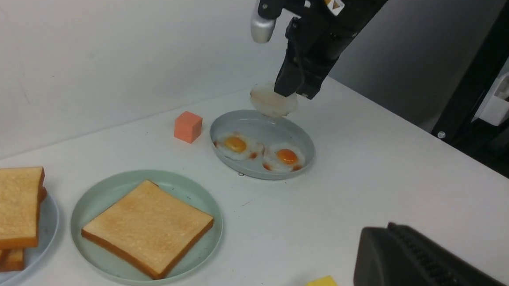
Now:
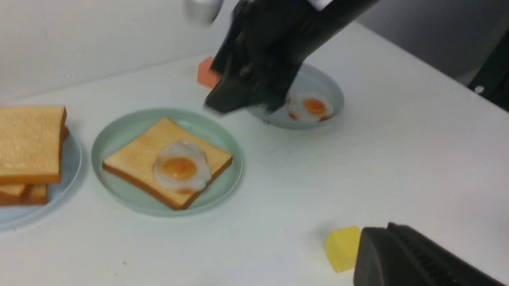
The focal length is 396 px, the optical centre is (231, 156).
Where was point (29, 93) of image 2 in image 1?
[7, 155]
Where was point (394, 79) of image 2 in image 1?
[360, 129]
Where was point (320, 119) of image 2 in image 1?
[293, 169]
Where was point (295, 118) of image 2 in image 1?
[269, 169]
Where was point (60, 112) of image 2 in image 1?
[39, 173]
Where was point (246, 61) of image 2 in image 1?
moved
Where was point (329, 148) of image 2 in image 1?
[303, 198]
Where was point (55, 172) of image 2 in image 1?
[33, 235]
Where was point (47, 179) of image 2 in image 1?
[24, 243]
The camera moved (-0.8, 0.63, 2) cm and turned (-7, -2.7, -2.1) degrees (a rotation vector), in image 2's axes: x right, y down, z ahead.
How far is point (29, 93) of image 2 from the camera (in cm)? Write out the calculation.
In image 1: (7, 155)
Lens distortion: small
With the camera's turn undone = (7, 155) rotated by (7, 2.7, 2.1) degrees = (30, 99)
Parallax in y = 99 − 93 = 6 px, too small to triangulate
Estimated depth ≈ 56.8 cm
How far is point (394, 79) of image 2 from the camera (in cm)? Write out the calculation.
In image 1: (360, 129)
Lens distortion: small
With the camera's turn undone = (360, 129) rotated by (7, 2.7, 2.1) degrees = (385, 84)
Parallax in x = 385 − 394 = -9 px, too small to triangulate
Estimated depth ≈ 76.8 cm
